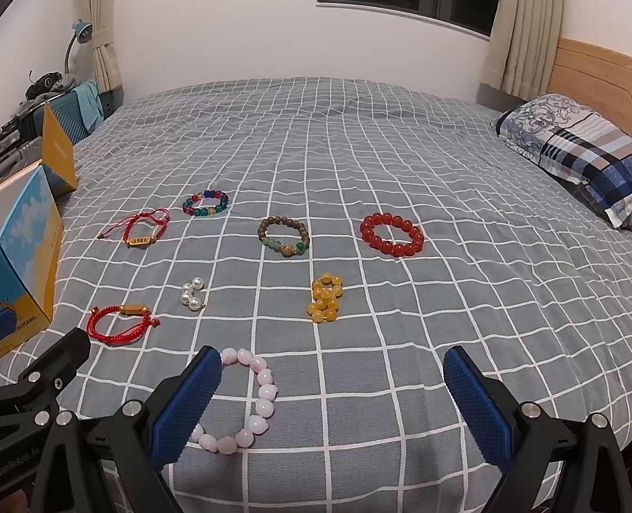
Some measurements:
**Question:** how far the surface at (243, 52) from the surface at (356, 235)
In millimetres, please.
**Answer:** 1128

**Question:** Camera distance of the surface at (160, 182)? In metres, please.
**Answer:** 0.418

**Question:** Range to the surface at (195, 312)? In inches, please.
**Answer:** 9.0

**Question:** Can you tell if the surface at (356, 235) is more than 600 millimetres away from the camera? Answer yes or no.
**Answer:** no

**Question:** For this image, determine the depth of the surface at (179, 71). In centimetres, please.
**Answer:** 97.2

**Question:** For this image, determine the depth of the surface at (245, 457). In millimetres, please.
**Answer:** 133

